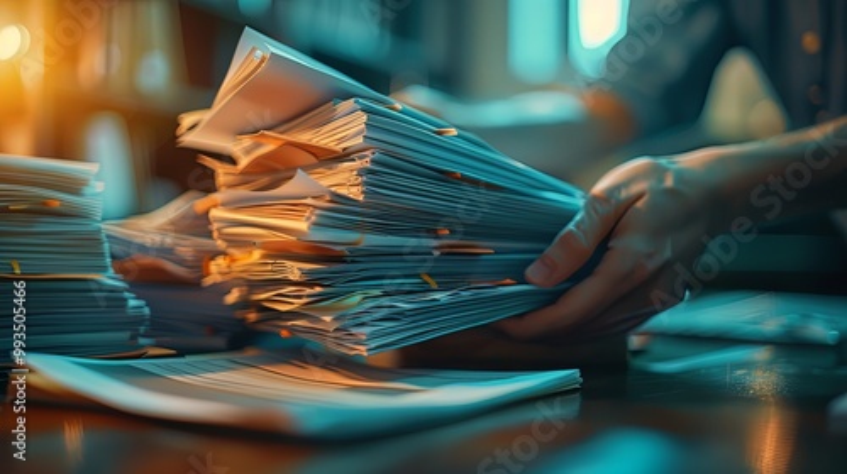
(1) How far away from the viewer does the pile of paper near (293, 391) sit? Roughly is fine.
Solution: 644 mm
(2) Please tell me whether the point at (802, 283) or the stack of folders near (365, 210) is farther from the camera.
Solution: The point at (802, 283)
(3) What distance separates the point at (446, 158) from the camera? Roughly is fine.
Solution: 713 mm
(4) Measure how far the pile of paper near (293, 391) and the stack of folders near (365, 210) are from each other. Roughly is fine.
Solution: 110 mm
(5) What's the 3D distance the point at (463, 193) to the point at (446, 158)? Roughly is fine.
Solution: 30 mm
